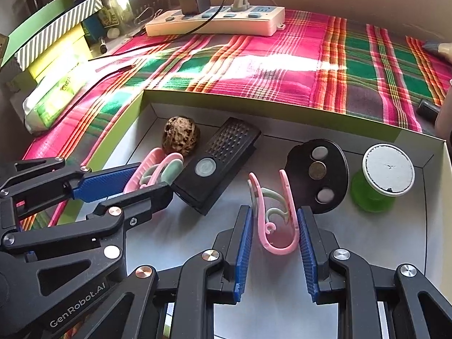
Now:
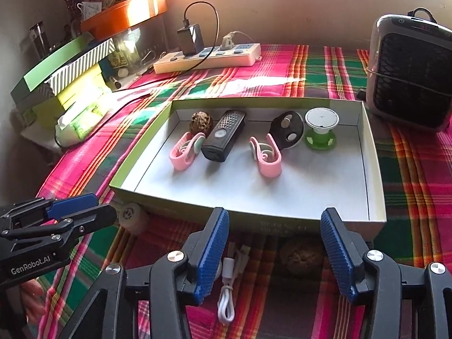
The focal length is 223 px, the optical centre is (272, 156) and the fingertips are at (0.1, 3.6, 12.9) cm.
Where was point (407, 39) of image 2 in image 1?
out of view
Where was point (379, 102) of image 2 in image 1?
out of view
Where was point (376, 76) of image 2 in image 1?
out of view
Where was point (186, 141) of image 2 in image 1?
[152, 164]
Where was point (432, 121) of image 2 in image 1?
out of view
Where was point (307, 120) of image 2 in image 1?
[366, 172]
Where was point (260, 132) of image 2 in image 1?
[275, 162]
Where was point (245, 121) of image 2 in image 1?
[257, 142]
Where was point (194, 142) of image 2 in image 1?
[163, 170]
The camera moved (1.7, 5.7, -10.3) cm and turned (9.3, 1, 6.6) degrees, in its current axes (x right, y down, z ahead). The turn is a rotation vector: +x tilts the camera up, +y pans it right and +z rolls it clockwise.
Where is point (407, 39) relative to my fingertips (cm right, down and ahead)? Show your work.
In image 1: out of view, so can't triangulate
Depth ~ 17.7 cm
Right of the camera ~ 14.0 cm
Down from the camera ~ -12.1 cm
Offset = (right, down, depth) - fingertips = (14.0, -12.1, 17.7) - (0.1, 3.6, 12.9) = (13.9, -15.7, 4.8) cm
Is that point where the fingertips would close? no
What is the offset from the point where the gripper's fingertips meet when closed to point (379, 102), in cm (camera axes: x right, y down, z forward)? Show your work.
In image 1: out of view, so can't triangulate
Depth ~ 24.1 cm
Right of the camera ~ 12.9 cm
Down from the camera ~ -6.5 cm
Offset = (right, down, depth) - fingertips = (12.9, -6.5, 24.1) - (0.1, 3.6, 12.9) = (12.8, -10.1, 11.2) cm
Is that point where the fingertips would close? no
